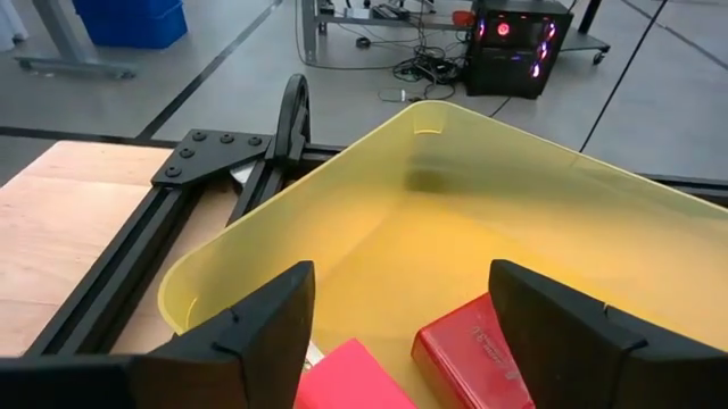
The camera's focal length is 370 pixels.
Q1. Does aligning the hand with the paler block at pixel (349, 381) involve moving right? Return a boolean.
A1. false

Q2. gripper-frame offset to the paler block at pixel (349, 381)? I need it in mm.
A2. The TCP reaches the paler block at pixel (349, 381) after a tool-frame translation of 17 millimetres to the left, 57 millimetres down and 15 millimetres forward.

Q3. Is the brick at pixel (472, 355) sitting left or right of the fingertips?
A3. right

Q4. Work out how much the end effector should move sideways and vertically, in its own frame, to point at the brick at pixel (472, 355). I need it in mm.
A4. The in-plane displacement from the gripper axis to the brick at pixel (472, 355) amounts to 32 millimetres to the right and 50 millimetres down.

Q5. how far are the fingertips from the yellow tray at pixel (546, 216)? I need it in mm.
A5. The yellow tray at pixel (546, 216) is 148 millimetres away.

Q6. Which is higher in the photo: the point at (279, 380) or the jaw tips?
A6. The jaw tips are higher in the photo.

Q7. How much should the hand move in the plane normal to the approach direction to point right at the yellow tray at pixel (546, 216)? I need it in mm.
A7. Aligning the claw with the yellow tray at pixel (546, 216) in the end effector's frame takes 97 millimetres to the right and 24 millimetres down.

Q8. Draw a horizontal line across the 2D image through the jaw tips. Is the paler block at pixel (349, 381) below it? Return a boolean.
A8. True.

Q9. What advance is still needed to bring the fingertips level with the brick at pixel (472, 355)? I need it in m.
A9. That'd be 0.02 metres.

